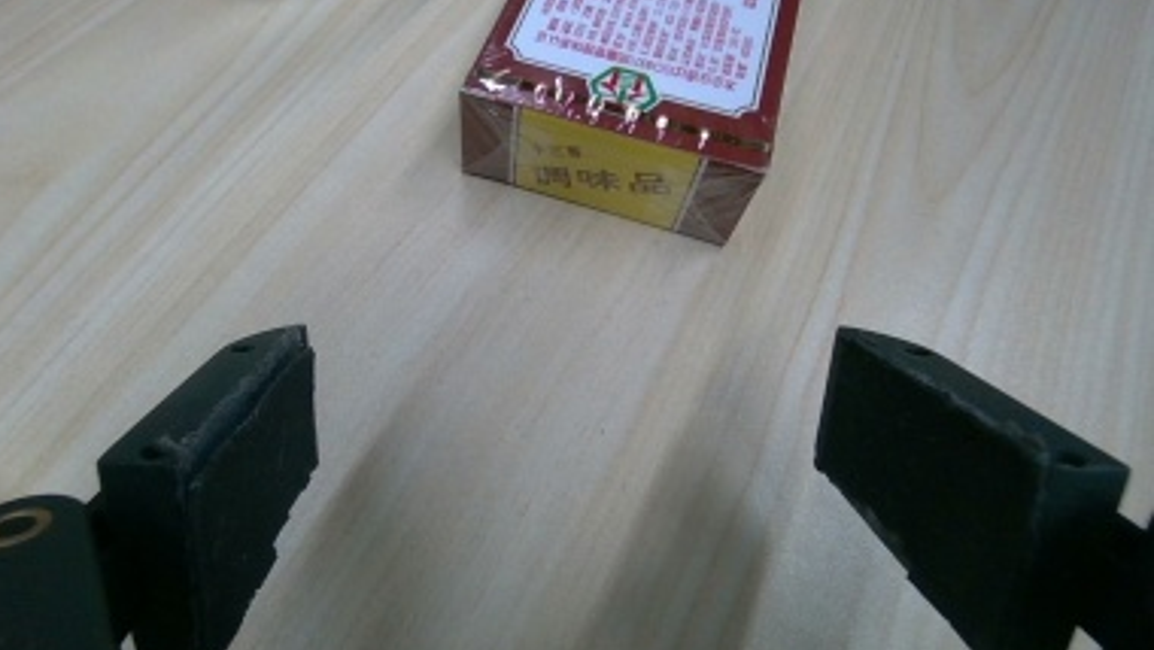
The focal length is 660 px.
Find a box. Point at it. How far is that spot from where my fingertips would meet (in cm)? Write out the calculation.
Where the fingertips would meet: at (566, 366), depth ≈ 11.4 cm
Box: at (624, 86), depth ≈ 12.7 cm
Forward = object depth − fingertip depth = 12.7 − 11.4 = 1.3 cm
Right of the fingertips ≈ 1.2 cm
Down from the fingertips ≈ -5.3 cm
Total distance = √(forward² + right² + down²) = √(1.3² + 1.2² + (-5.3)²) = 5.6 cm
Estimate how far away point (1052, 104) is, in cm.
16.2
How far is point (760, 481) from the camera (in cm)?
11.7
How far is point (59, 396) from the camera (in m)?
0.119
